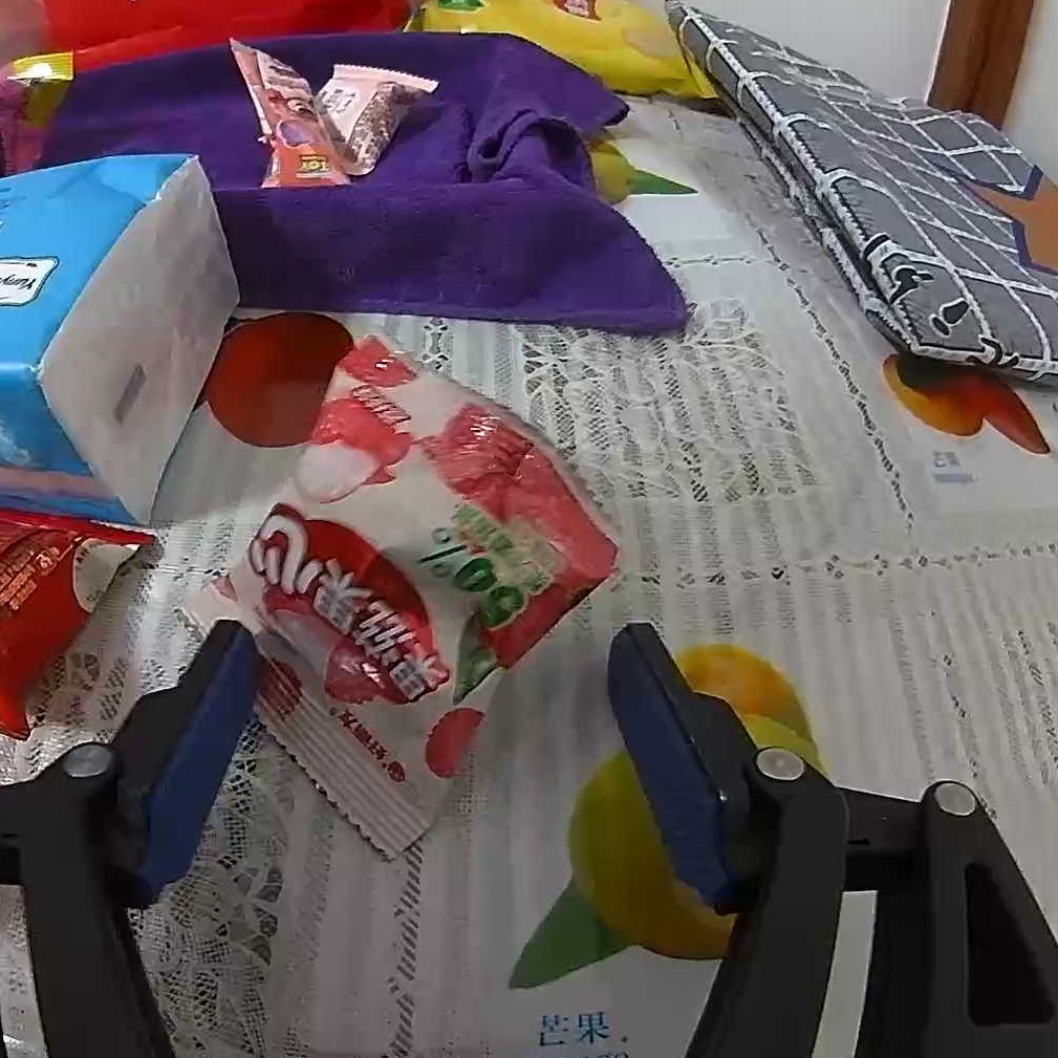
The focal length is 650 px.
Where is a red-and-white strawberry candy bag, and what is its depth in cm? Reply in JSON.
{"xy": [429, 539], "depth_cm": 9.5}
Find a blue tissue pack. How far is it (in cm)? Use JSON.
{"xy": [15, 340], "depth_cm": 10.0}
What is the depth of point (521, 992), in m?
0.079
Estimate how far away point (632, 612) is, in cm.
12.6
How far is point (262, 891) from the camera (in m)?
0.091
